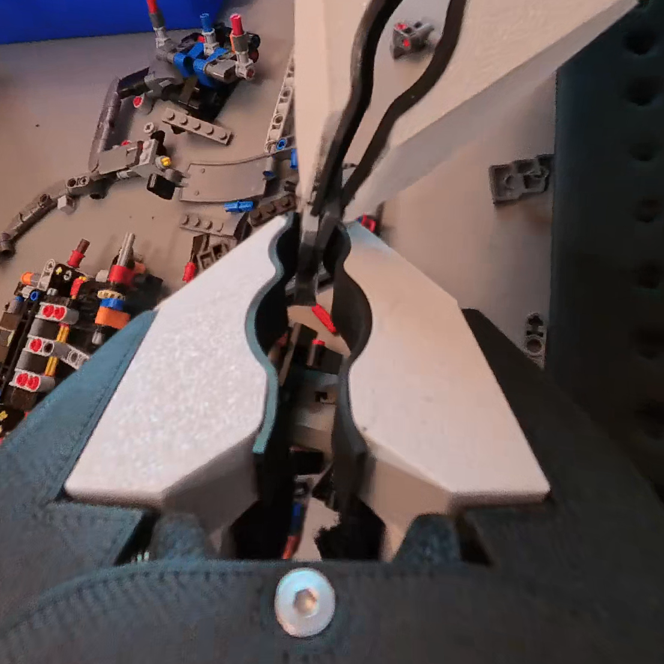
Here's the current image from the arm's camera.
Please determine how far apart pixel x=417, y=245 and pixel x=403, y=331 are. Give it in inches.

~4.7 in

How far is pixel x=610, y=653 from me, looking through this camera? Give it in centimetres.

~5.2 cm

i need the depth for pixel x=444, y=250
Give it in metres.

~0.196 m

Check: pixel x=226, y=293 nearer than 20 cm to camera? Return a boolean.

true

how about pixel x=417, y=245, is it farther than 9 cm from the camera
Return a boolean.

true

